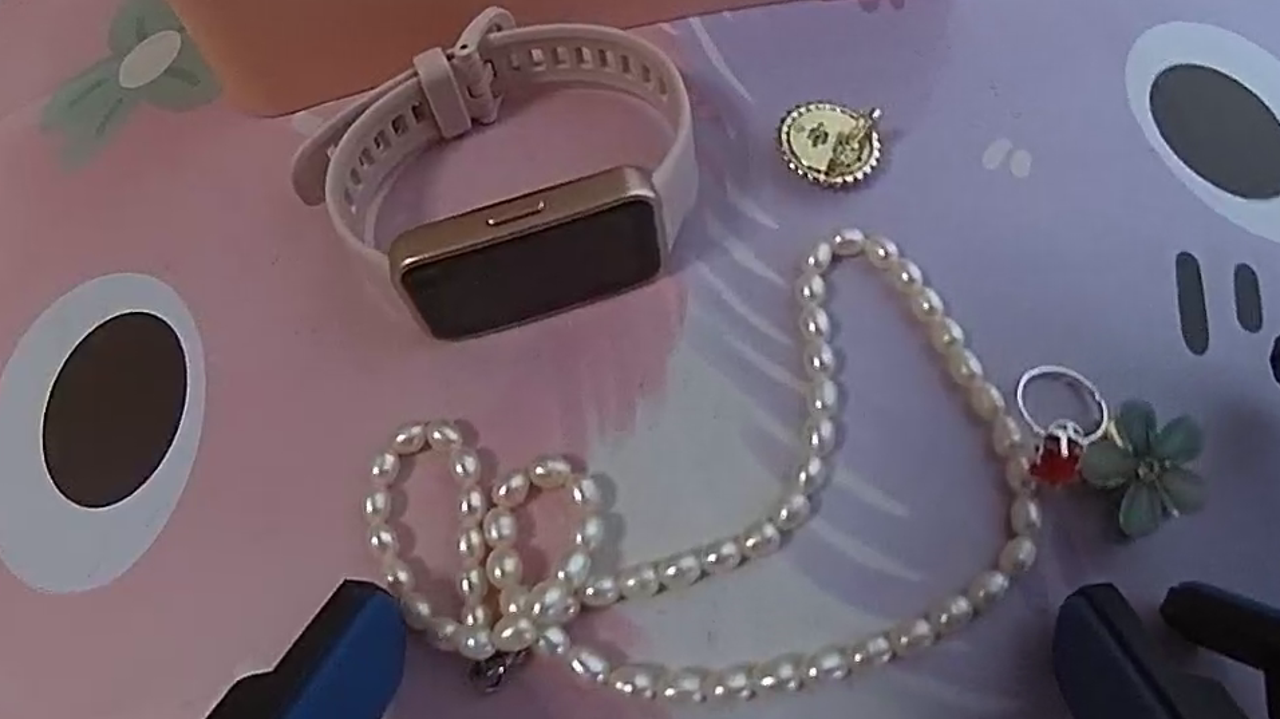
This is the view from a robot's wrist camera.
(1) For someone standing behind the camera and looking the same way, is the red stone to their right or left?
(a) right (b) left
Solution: (a) right
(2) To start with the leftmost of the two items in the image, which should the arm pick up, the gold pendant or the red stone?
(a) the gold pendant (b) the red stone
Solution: (a) the gold pendant
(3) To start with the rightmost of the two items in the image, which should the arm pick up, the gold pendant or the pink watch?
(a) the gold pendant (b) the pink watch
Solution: (a) the gold pendant
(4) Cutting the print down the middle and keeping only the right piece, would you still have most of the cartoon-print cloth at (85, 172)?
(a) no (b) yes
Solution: (a) no
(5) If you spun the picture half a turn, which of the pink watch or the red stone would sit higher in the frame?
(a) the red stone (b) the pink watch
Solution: (a) the red stone
